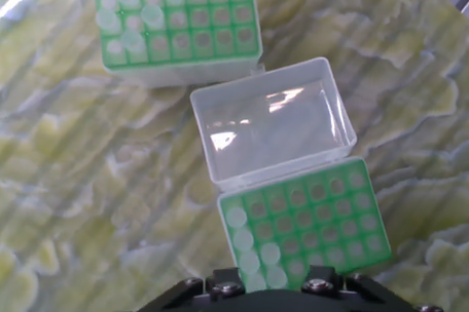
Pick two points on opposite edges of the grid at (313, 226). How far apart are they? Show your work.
Physical span: about 12.1 cm
Opposite edges: (232, 250), (377, 208)
Apparent span = sqrt((377 - 232)^2 + (250 - 208)^2) = 151 px
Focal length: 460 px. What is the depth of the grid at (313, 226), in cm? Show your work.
Distance = focal length * physical span / apparent span = 460 * 12.1 / 151 = 36.9 cm
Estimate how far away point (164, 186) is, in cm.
49.3
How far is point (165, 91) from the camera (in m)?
0.49
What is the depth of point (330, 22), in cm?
50.8
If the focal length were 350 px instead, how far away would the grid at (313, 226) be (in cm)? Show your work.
Distance = focal length * physical span / apparent span = 350 * 12.1 / 151 = 28.0 cm
